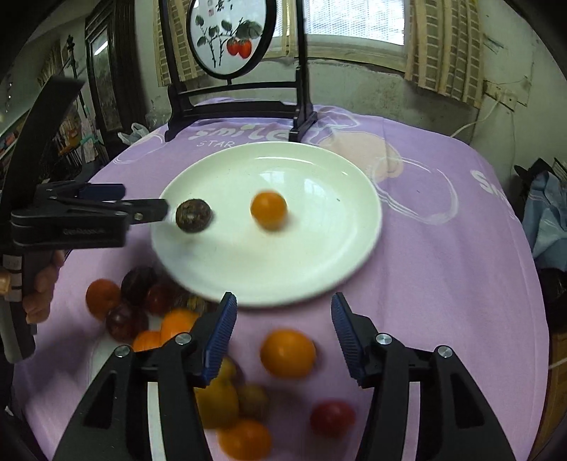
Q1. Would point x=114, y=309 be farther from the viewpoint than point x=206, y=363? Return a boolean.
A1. True

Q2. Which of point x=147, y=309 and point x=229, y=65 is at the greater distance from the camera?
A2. Point x=229, y=65.

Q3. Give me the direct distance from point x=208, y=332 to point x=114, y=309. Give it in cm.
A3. 13.7 cm.

